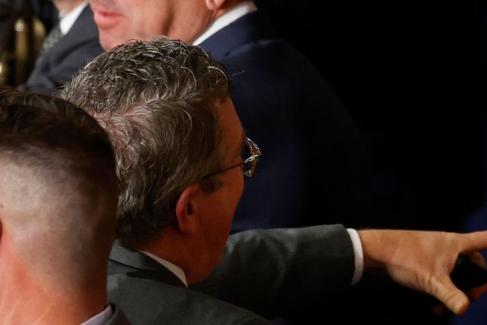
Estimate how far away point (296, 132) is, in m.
12.462
